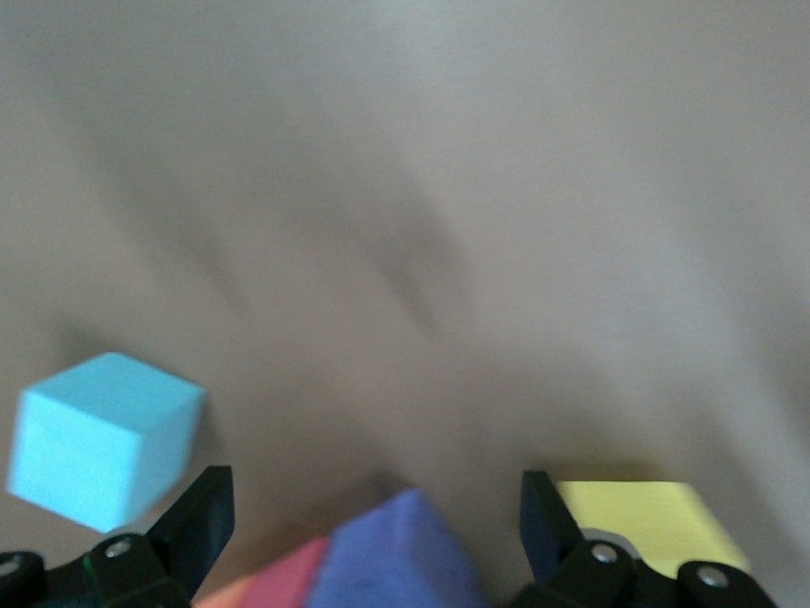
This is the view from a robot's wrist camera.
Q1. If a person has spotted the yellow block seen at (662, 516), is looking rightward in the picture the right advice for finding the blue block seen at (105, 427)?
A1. No.

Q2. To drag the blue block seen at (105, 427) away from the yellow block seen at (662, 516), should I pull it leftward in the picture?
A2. Yes.

